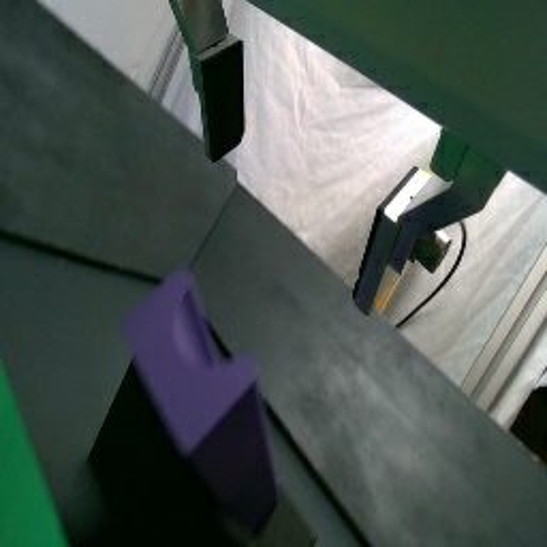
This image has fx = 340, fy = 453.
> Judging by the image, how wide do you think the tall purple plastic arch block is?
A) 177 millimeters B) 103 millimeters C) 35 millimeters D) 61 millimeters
C
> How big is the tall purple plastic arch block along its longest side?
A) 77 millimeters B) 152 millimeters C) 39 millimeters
B
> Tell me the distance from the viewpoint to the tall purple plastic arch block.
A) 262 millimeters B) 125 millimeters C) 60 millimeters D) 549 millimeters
B
